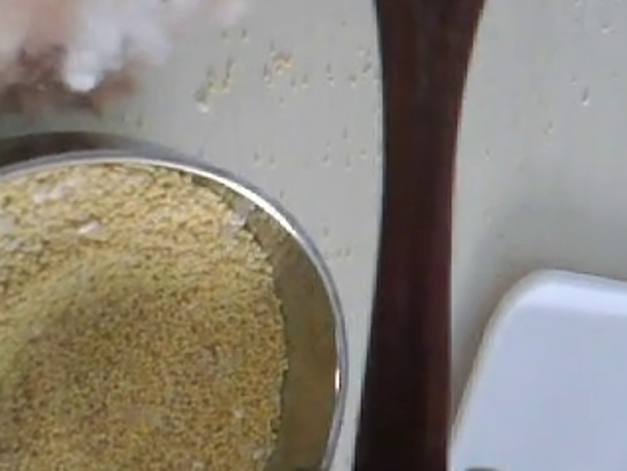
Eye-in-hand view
Query: If you stretched a string from the spot at x=505, y=209 straight to the spot at x=438, y=379, how long would it be? In cm, please. Reply in plain English.
Result: Around 26.7 cm, point to point.
Query: Estimate, in the real 3D scene, the distance from the spot at x=192, y=306 to the spot at x=553, y=399. In cm, please. Reply in plain English.
Result: Roughly 23.8 cm in a straight line.
Query: What's the 3D distance the spot at x=346, y=272 to the spot at x=58, y=381? In cm, please. Reply in plain English.
Result: I get 11.8 cm.
Query: Are the camera and the spot at x=346, y=272 separated by more than 20 cm?
Result: Yes
